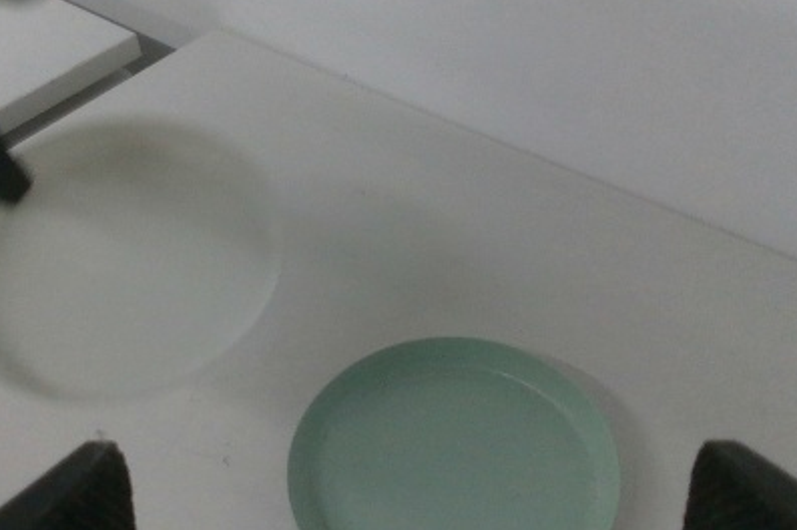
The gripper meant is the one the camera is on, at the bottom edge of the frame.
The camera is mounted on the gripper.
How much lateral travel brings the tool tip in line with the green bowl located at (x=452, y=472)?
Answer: 45 mm right
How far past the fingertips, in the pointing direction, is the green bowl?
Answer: 355 mm
